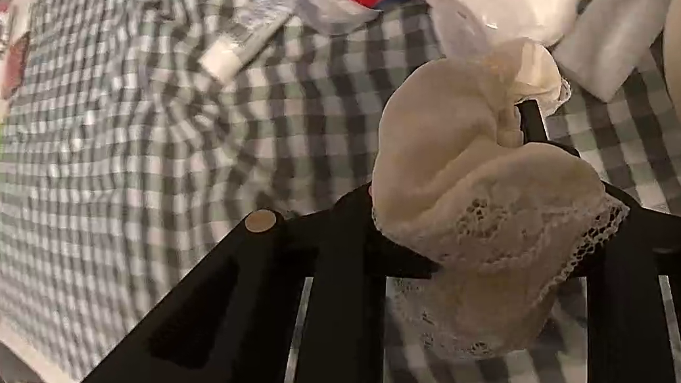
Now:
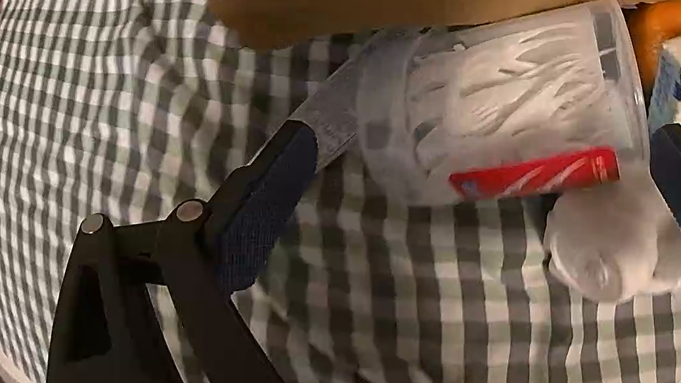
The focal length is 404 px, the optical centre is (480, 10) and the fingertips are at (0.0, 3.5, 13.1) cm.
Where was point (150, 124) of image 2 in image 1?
[147, 50]
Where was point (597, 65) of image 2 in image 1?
out of view
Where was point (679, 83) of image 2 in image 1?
out of view
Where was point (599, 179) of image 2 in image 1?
out of view
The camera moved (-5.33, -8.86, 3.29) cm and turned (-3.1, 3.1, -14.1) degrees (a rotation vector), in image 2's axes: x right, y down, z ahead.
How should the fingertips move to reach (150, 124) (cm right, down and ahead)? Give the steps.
Same point in image 1: (147, 50)
Lens distortion: too large to triangulate
Estimated depth ≈ 13.6 cm
Right of the camera ≈ -15.3 cm
Down from the camera ≈ 5.3 cm
Offset = (right, down, depth) - fingertips = (-15.3, 5.3, 13.6) - (0.0, 3.5, 13.1) = (-15.3, 1.8, 0.5) cm
Would closing now pinch that exact spot? no
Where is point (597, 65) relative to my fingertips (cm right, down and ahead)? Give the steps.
Same point in image 1: out of view, so can't triangulate
Estimated depth ≈ 13.1 cm
Right of the camera = (x - centre x) * depth / focal length = (597 - 480) * 13.1 / 404 = 3.8 cm
Down from the camera = (y - centre y) * depth / focal length = (65 - 10) * 13.1 / 404 = 1.8 cm
Offset = (right, down, depth) - fingertips = (3.8, 1.8, 13.1) - (0.0, 3.5, 13.1) = (3.8, -1.7, 0.0) cm
Would closing now pinch that exact spot? maybe
